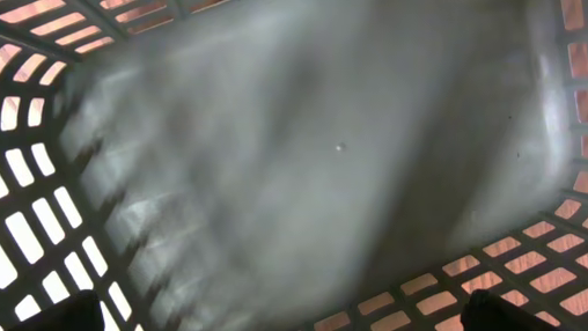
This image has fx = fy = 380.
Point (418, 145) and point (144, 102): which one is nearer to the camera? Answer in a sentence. That's point (144, 102).
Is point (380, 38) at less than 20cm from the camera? Nope.
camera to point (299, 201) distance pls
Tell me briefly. 27.8cm, roughly.
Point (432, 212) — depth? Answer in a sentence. Point (432, 212) sits about 30.1cm away.
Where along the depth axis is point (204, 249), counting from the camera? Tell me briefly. Looks like 27.1cm.
